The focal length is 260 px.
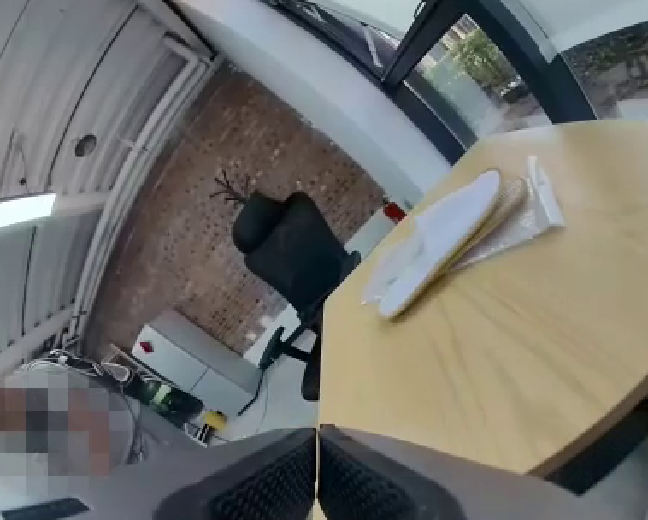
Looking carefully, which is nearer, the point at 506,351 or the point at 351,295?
the point at 506,351

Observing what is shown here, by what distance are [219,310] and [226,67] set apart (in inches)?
105.79

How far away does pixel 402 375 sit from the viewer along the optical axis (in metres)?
0.285

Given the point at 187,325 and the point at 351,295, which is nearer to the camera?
the point at 351,295

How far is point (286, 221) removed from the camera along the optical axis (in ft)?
3.977

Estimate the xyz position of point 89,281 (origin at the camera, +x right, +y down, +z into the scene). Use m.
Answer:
(-2.832, 0.159, 2.503)

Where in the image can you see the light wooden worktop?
[590,324]

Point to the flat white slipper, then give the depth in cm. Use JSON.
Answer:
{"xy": [445, 238], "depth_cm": 34.0}

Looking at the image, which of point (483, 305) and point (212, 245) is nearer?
point (483, 305)

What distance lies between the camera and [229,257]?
111.14 inches

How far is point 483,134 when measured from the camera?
4.674 ft

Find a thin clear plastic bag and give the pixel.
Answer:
(532, 200)

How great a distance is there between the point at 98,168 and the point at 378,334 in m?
3.217

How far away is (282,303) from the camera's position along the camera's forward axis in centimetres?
298.1

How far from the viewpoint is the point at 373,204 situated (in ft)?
8.880

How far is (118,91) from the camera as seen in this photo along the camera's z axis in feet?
5.863

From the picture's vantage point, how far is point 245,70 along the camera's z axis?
7.635 feet

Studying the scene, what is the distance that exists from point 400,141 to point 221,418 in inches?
140.58

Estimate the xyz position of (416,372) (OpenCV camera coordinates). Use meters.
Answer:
(0.107, 0.126, 0.270)

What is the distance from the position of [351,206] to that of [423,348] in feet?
8.245
